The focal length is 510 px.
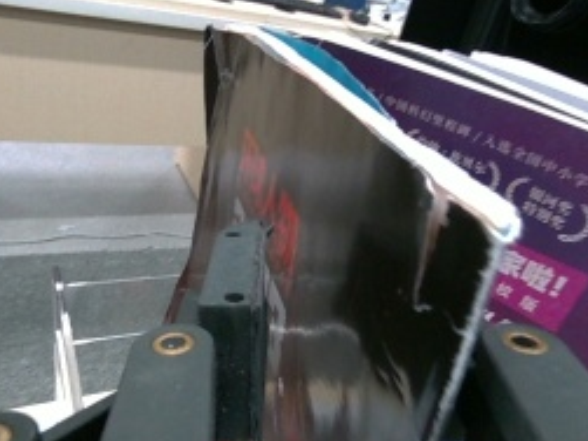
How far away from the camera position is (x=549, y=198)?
0.551 ft

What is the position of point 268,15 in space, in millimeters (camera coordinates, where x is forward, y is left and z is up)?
(1463, 75, 590)

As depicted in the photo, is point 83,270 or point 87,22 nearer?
point 87,22

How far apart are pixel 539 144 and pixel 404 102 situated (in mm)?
51

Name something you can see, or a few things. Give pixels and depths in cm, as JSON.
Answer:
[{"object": "purple book", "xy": [577, 249], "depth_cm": 16.5}]

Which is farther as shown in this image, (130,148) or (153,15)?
(130,148)

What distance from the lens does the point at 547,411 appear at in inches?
2.33

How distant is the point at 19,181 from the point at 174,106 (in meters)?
0.728

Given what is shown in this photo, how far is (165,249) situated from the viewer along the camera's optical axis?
163.8 centimetres

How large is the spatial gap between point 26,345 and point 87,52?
2.439ft

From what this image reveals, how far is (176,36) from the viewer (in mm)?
1358

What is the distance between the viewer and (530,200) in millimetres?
173

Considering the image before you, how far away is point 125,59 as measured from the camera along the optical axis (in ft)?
4.378

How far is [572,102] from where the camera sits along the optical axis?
22.8 centimetres

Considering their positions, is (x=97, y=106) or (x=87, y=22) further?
(x=97, y=106)

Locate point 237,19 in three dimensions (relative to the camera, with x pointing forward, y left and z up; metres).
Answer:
(1.399, 0.156, 0.552)

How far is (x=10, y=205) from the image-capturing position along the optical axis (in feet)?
5.397

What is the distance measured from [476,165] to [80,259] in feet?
4.920
